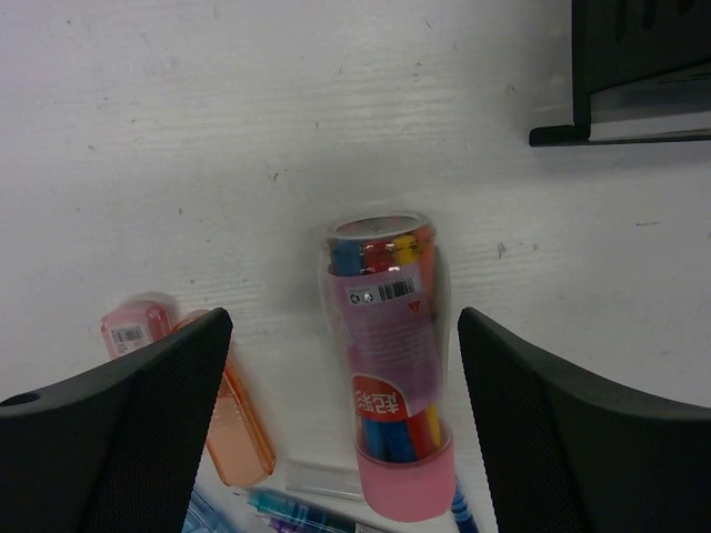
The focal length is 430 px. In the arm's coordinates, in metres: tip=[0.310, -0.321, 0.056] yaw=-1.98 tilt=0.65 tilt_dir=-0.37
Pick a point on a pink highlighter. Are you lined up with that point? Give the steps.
Pink highlighter: pixel (134, 324)
Where the gripper would land, going straight down: (339, 333)
Offset right in the image ≈ -0.089 m
Offset up in the image ≈ -0.006 m (measured in the arm's xy plane; from this camera angle, the point appears above the landing spot)
Image right, in the arm's axes = (cos(yaw), sin(yaw)) = (cos(-1.98), sin(-1.98)) = (-0.398, -0.917)
Image up, in the arm's axes = (-sin(yaw), cos(yaw)) = (0.917, -0.398)
Move = offset right * image right + offset up * image up = -0.089 * (-0.398, -0.917) + (-0.006) * (0.917, -0.398) = (0.030, 0.084) m
Goal = tip + move = (0.310, -0.321) + (0.030, 0.084) = (0.340, -0.237) m
Length of the move = sqrt(0.030^2 + 0.084^2) = 0.089 m
Lined up (within 0.02 m)? 0.089 >= 0.02, so no
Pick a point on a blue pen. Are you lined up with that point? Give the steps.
Blue pen: pixel (462, 515)
Where the gripper would land, going straight down: (339, 333)
Offset right in the image ≈ 0.059 m
Offset up in the image ≈ -0.111 m
Image right, in the arm's axes = (cos(yaw), sin(yaw)) = (cos(-1.98), sin(-1.98)) = (-0.398, -0.917)
Image up, in the arm's axes = (-sin(yaw), cos(yaw)) = (0.917, -0.398)
Move = offset right * image right + offset up * image up = 0.059 * (-0.398, -0.917) + (-0.111) * (0.917, -0.398) = (-0.125, -0.010) m
Goal = tip + move = (0.310, -0.321) + (-0.125, -0.010) = (0.185, -0.331) m
Length of the move = sqrt((-0.125)^2 + (-0.010)^2) = 0.125 m
Lined up (within 0.02 m)? 0.125 >= 0.02, so no
